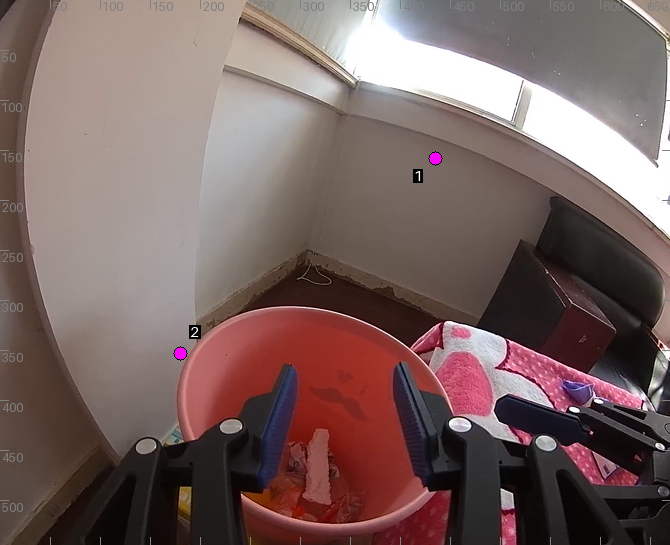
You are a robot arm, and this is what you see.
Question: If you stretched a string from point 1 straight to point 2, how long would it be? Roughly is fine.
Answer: approx 120 centimetres

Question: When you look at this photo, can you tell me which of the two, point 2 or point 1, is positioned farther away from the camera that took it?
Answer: Point 1 is further away.

